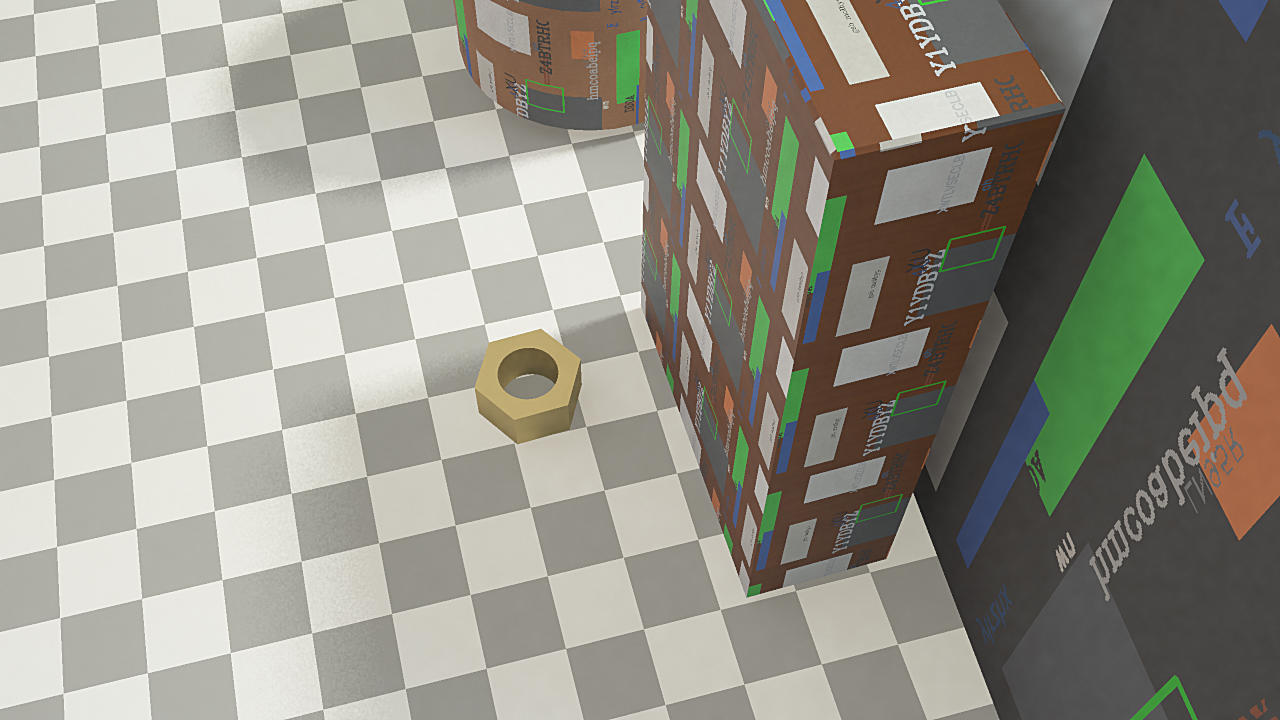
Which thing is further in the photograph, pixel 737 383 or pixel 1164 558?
pixel 737 383

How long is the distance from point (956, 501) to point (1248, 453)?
0.428ft

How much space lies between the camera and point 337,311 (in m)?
0.39

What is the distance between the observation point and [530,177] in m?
0.42

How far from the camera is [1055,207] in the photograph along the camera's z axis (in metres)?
0.25

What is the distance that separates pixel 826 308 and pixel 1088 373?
0.168ft

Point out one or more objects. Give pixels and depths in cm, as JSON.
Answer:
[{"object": "nut", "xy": [525, 361], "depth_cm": 37.5}]

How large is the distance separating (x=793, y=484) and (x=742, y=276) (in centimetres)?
5.1

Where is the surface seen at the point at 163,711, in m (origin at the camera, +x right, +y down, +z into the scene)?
(-0.115, 0.085, 0.329)

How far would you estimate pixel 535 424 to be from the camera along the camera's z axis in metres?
0.36

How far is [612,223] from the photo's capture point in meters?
0.41

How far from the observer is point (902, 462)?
303mm

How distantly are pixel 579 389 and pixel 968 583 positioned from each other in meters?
0.12

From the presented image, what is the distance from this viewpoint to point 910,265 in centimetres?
23.5

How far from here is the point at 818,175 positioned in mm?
212

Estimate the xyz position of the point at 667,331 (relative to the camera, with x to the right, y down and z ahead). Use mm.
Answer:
(7, -8, 363)

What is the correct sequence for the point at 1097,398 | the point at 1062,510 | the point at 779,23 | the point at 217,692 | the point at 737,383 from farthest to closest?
the point at 217,692, the point at 737,383, the point at 1062,510, the point at 1097,398, the point at 779,23

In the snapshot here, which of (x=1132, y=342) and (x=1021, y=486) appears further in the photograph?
(x=1021, y=486)
